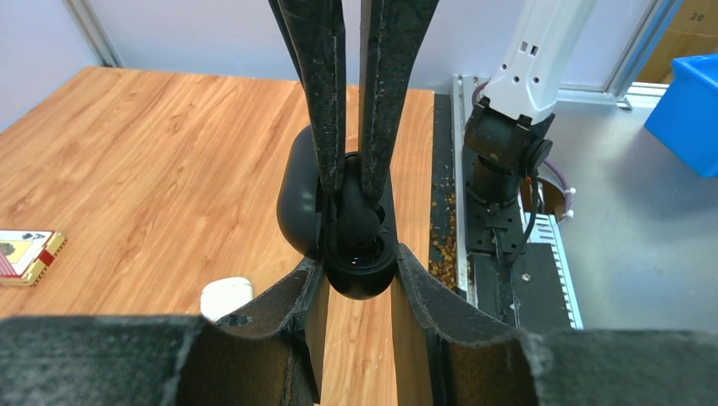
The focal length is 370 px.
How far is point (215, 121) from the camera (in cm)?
61.7
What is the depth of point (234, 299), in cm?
38.2
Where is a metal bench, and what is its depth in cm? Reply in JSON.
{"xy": [643, 254], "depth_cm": 44.2}
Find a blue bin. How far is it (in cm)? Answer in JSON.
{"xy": [686, 110], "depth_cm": 52.9}
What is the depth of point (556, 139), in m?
0.588
